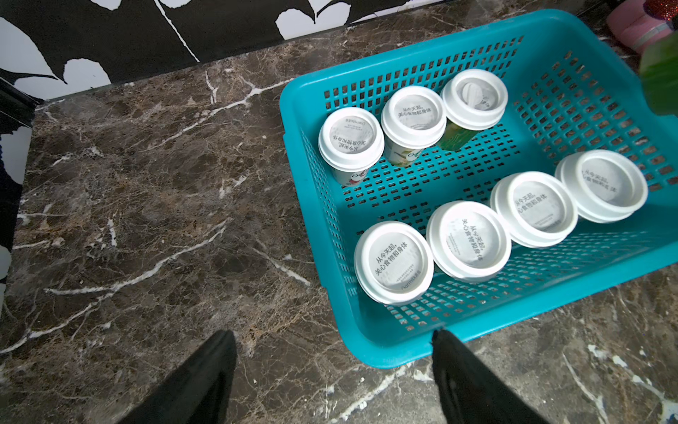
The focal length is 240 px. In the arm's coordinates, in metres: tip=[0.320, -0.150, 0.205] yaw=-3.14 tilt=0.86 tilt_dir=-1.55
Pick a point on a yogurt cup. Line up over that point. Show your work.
Yogurt cup: at (351, 136)
Spot straight below the gripper: (335, 327)
Gap right in the picture ≈ 0.018 m
Gap up in the picture ≈ 0.177 m
Picture right, in the arm's axes = (cos(yaw), sin(yaw)) = (cos(-3.14), sin(-3.14)) = (-1.000, -0.002)
Picture up, in the arm's axes = (-sin(yaw), cos(yaw)) = (0.002, -1.000)
Move = gap right × picture right + gap up × picture up = 0.018 × (-1.000, -0.002) + 0.177 × (0.002, -1.000) = (-0.018, -0.177) m
New position = tip + move = (0.320, -0.150) + (-0.018, -0.177) = (0.302, -0.327) m
Length of the move = √((-0.018)² + (-0.177)²) = 0.178 m
Lined up already (within 0.02 m)? 0.178 ≥ 0.02, so no
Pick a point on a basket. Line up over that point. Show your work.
Basket: at (577, 106)
Spot straight below the gripper: (335, 327)
Gap right in the picture ≈ 0.284 m
Gap up in the picture ≈ 0.215 m
Picture right, in the arm's axes = (cos(yaw), sin(yaw)) = (cos(-3.14), sin(-3.14)) = (-1.000, -0.002)
Picture up, in the arm's axes = (-sin(yaw), cos(yaw)) = (0.002, -1.000)
Move = gap right × picture right + gap up × picture up = 0.284 × (-1.000, -0.002) + 0.215 × (0.002, -1.000) = (-0.284, -0.216) m
New position = tip + move = (0.320, -0.150) + (-0.284, -0.216) = (0.036, -0.366) m
Length of the move = √((-0.284)² + (-0.216)²) = 0.357 m
Lined up already (within 0.02 m)? 0.357 ≥ 0.02, so no
